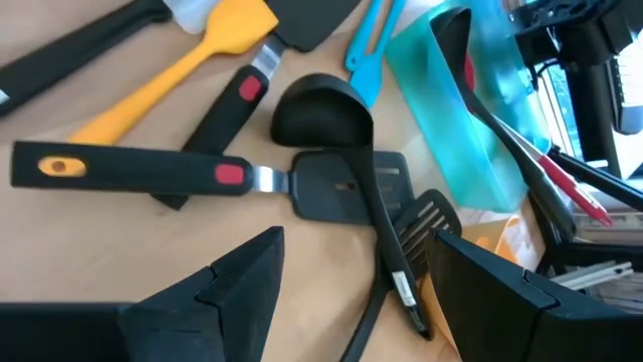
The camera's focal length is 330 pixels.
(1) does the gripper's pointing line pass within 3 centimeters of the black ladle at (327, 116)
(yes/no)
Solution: Yes.
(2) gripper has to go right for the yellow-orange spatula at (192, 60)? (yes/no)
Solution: No.
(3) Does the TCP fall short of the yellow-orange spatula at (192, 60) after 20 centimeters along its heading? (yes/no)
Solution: No.
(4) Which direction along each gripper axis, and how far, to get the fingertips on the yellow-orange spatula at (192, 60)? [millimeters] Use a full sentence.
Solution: The gripper should go 107 millimeters left, 59 millimeters up and 156 millimeters forward.
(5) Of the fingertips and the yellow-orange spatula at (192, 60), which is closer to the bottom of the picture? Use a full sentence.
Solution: The fingertips are closer to the bottom edge than the yellow-orange spatula at (192, 60).
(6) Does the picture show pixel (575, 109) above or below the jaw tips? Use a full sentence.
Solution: Pixel (575, 109) appears above the jaw tips in the picture.
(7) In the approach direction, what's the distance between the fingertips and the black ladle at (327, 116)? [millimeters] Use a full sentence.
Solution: In the pointing direction, the distance still to close between the jaws and the black ladle at (327, 116) is 167 millimeters.
